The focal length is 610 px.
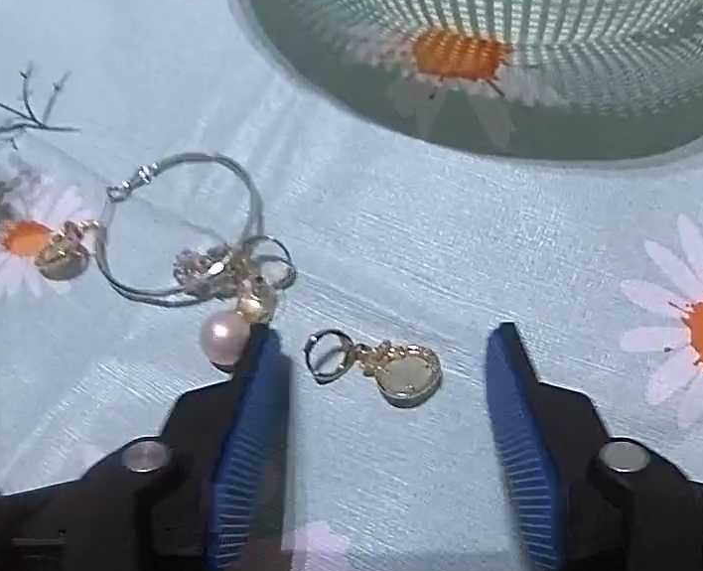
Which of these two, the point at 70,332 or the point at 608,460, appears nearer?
the point at 608,460

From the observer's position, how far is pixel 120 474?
3.08 inches

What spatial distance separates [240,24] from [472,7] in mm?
76

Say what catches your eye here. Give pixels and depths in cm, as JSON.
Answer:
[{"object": "small gold drop earring", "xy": [390, 370], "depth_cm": 12.6}, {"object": "loose pearl", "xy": [223, 339], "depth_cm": 13.0}]

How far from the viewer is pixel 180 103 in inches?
6.52

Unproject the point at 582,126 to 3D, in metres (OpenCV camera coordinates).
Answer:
(0.058, -0.039, 0.143)

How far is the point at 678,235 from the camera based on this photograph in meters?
0.128

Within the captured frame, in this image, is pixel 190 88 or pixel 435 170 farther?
pixel 190 88

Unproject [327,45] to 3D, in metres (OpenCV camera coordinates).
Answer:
(-0.007, -0.069, 0.167)

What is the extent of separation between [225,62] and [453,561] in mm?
145

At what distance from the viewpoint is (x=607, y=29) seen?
14.1 centimetres

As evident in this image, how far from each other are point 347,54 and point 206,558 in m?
0.138

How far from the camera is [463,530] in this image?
4.28 inches

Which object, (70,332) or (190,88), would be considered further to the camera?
(190,88)

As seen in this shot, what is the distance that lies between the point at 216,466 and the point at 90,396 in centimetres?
6.0

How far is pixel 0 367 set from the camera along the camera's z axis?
0.133 m

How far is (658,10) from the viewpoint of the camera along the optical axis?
5.29 inches

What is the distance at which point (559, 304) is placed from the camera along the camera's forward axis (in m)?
0.127
